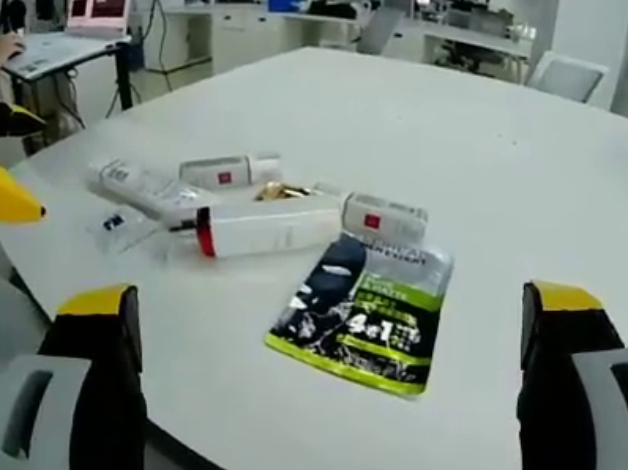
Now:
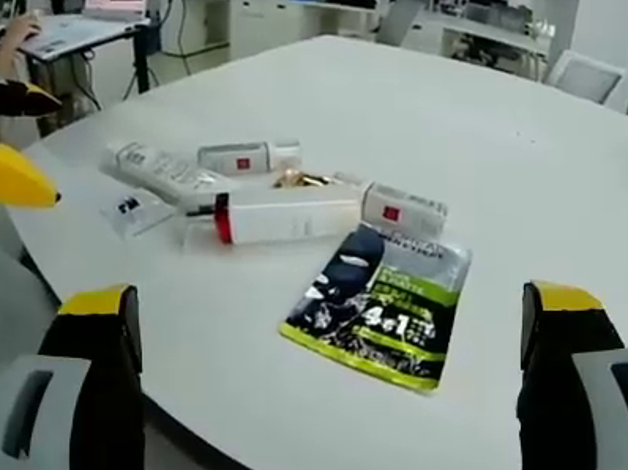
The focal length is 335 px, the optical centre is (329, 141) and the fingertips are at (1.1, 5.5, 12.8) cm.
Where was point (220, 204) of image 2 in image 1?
[201, 218]
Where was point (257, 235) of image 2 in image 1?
[239, 248]
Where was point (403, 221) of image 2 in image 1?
[384, 229]
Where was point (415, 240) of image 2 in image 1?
[397, 247]
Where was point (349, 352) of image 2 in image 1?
[334, 360]
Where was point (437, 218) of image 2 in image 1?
[418, 224]
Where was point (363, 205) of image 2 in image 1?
[344, 215]
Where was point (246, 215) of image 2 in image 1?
[228, 228]
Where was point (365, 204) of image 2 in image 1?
[345, 213]
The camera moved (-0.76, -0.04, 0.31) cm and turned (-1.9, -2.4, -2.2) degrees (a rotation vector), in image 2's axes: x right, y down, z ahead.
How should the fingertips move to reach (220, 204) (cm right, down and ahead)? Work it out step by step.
Match in image 1: (201, 218)
Lens distortion: small
Corrected for the turn = (201, 218) rotated by (1.9, 2.4, 2.2) degrees = (215, 201)
Disparity in x = 215 - 220 = -5 px, too small to triangulate
Estimated depth: about 27.8 cm
Right of the camera: about -9.5 cm
Down from the camera: about 5.5 cm
Offset = (right, down, depth) - fingertips = (-9.5, 5.5, 27.8) - (1.1, 5.5, 12.8) = (-10.6, 0.0, 15.0) cm
Would closing now pinch that exact spot? no
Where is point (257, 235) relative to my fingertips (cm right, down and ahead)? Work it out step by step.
Match in image 1: (239, 248)
Lens distortion: small
Corrected for the turn = (239, 248) rotated by (1.9, 2.4, 2.2) degrees = (251, 232)
Disparity in x = 251 - 257 = -6 px, too small to triangulate
Estimated depth: about 27.9 cm
Right of the camera: about -6.3 cm
Down from the camera: about 8.2 cm
Offset = (right, down, depth) - fingertips = (-6.3, 8.2, 27.9) - (1.1, 5.5, 12.8) = (-7.4, 2.7, 15.1) cm
Would closing now pinch that exact spot? no
